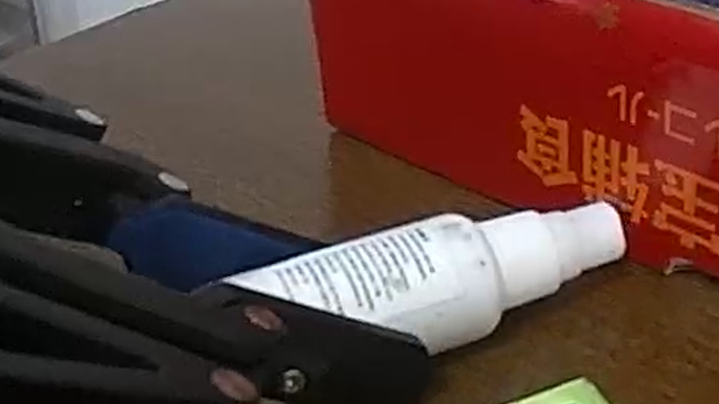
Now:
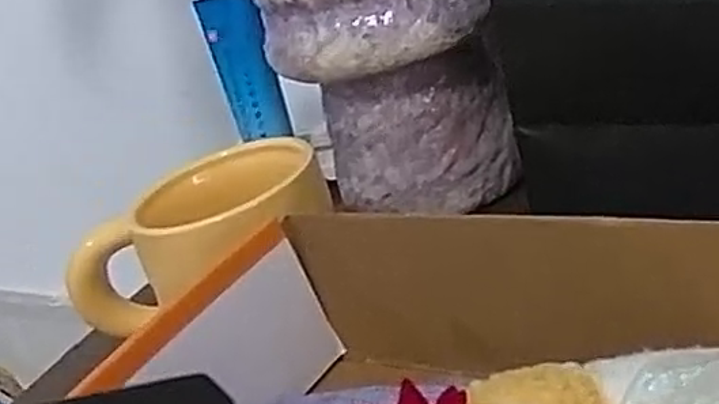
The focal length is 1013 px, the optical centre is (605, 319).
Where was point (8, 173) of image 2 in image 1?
out of view
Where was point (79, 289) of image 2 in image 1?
out of view
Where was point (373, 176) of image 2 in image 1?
out of view
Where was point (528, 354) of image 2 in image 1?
out of view
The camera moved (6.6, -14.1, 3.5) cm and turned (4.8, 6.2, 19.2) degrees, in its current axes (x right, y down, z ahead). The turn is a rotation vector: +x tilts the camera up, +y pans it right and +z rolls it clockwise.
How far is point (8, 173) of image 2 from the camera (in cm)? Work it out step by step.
Match in image 1: out of view, so can't triangulate
Depth ≈ 86.3 cm
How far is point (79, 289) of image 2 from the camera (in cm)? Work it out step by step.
Match in image 1: out of view, so can't triangulate
Depth ≈ 45.0 cm
